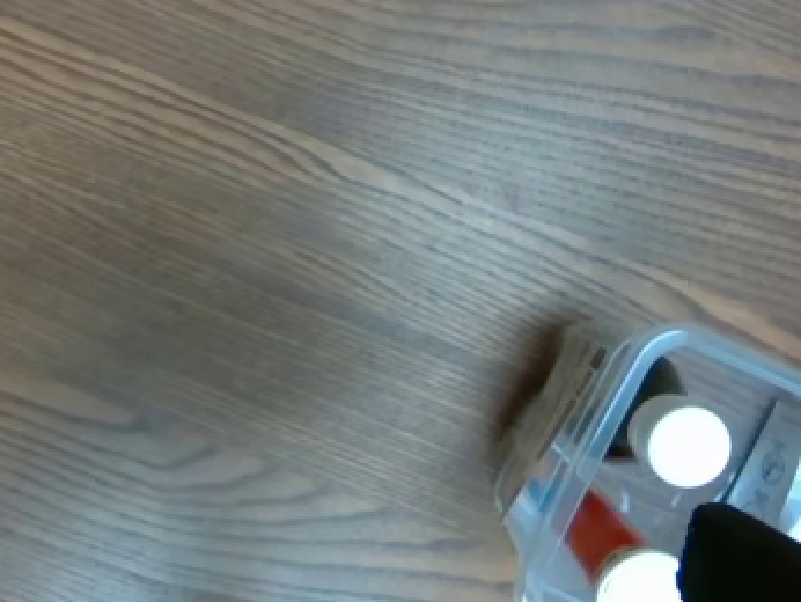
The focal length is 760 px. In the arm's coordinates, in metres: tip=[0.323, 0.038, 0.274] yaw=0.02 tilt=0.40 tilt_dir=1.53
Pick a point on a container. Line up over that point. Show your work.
Container: at (566, 461)
Going straight down, the gripper lands at: (306, 298)
Offset right in the image ≈ 0.101 m
Offset up in the image ≈ -0.054 m
Image right, in the arm's axes = (cos(yaw), sin(yaw)) = (cos(0.02), sin(0.02)) = (1.000, 0.020)
Image up, in the arm's axes = (-sin(yaw), cos(yaw)) = (-0.020, 1.000)
Move = offset right × image right + offset up × image up = 0.101 × (1.000, 0.020) + (-0.054) × (-0.020, 1.000) = (0.102, -0.052) m
Target = tip + move = (0.323, 0.038) + (0.102, -0.052) = (0.425, -0.014) m
Distance to move = √(0.102² + (-0.052)²) = 0.114 m
Already lined up (within 0.02 m)? 0.114 ≥ 0.02, so no
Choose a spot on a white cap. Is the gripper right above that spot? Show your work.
White cap: at (637, 600)
Going straight down, the gripper lands at: (306, 298)
Offset right in the image ≈ 0.108 m
Offset up in the image ≈ -0.083 m
Image right, in the arm's axes = (cos(yaw), sin(yaw)) = (cos(0.02), sin(0.02)) = (1.000, 0.020)
Image up, in the arm's axes = (-sin(yaw), cos(yaw)) = (-0.020, 1.000)
Move = offset right × image right + offset up × image up = 0.108 × (1.000, 0.020) + (-0.083) × (-0.020, 1.000) = (0.110, -0.081) m
Target = tip + move = (0.323, 0.038) + (0.110, -0.081) = (0.433, -0.043) m
Distance to move = √(0.110² + (-0.081)²) = 0.137 m
Lined up (within 0.02 m)? 0.137 ≥ 0.02, so no
